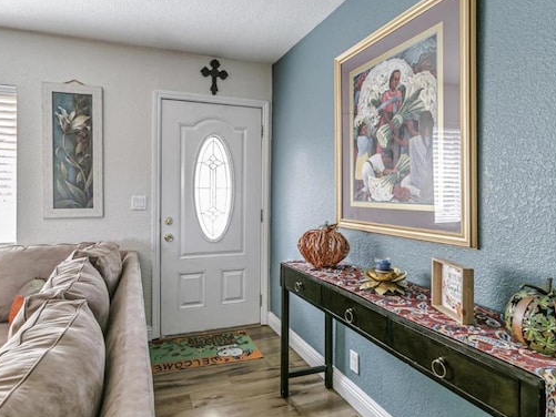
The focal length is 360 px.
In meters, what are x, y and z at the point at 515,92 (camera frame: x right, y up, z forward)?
(0.82, 0.40, 1.30)

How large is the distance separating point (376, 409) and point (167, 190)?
2.12 m

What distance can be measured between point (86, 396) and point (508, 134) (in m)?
1.50

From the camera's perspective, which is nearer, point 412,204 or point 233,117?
point 412,204

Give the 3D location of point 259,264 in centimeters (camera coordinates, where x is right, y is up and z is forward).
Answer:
(-18, -51, 329)

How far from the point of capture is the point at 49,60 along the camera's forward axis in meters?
2.55

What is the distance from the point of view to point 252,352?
277cm

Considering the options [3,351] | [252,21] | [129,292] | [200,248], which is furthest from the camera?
[200,248]

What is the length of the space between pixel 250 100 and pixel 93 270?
2.13m

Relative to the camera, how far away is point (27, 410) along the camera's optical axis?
57 cm

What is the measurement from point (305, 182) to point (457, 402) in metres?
1.61

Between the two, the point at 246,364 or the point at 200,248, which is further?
the point at 200,248

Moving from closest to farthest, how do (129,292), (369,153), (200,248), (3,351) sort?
(3,351) < (129,292) < (369,153) < (200,248)

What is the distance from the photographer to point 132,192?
9.28 ft

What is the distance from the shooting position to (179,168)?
2.95 meters

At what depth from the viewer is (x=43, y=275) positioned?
2089 mm

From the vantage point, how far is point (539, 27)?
1224mm

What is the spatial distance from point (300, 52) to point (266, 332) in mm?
2338

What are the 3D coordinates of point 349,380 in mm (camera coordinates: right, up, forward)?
(416, -1026, 2183)

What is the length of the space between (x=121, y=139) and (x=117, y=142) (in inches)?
1.7

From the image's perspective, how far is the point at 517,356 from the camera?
3.19 feet

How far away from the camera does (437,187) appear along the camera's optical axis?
5.16ft

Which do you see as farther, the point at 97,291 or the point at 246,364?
the point at 246,364
